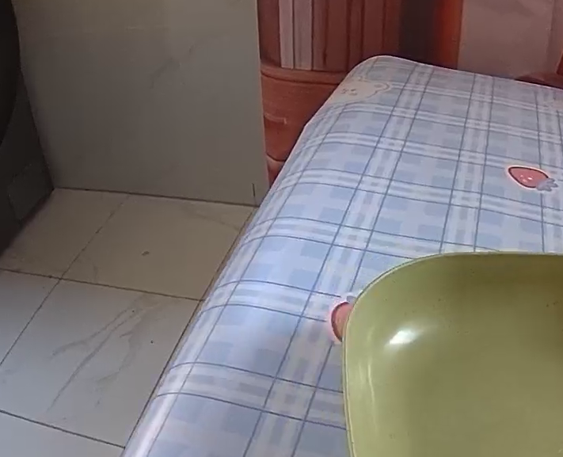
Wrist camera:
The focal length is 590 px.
### From this vantage point, how far off is point <19, 109>? (in centimeters) Tell me briefly.
Close to 118.0 cm.

### Give a pixel on the worktop, and its distance along the optical axis in centimeters.
<550, 161>, 35.1 cm

### Does the camera see point <102, 85> at a greater distance than point <497, 55>?
yep

